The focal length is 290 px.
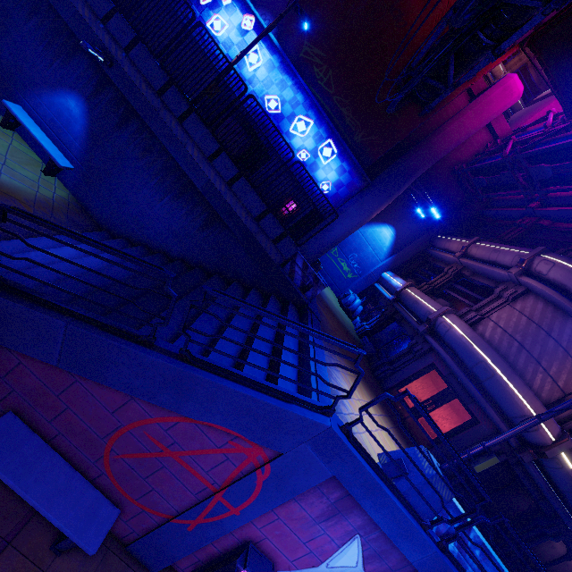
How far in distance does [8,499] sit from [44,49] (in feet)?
40.0

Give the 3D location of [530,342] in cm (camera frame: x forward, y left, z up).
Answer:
(1133, -968, -225)

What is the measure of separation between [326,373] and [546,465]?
408 inches

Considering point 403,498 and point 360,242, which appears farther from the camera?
point 360,242

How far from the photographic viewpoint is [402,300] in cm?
1748

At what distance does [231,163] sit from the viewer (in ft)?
31.6

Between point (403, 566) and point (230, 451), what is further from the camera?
point (403, 566)

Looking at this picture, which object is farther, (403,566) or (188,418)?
(403,566)

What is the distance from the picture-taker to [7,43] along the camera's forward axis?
9055 mm

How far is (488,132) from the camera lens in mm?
20312

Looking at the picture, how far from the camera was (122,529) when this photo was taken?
5.22m

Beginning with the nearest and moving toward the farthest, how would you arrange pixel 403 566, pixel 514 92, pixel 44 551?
1. pixel 44 551
2. pixel 403 566
3. pixel 514 92

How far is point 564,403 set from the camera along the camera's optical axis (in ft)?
17.9

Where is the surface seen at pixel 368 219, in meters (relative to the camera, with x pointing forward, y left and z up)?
(15.54, -4.49, 3.62)

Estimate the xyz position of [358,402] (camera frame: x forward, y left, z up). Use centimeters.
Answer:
(817, -208, -333)

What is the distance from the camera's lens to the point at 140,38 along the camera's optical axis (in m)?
8.92

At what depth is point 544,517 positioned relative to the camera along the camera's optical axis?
12188 mm

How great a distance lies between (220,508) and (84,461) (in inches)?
96.5

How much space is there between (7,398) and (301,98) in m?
16.1

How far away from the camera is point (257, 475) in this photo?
4.68m

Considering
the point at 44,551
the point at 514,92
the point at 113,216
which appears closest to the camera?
the point at 44,551

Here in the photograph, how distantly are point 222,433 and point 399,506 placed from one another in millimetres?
3167

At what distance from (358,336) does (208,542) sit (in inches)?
592
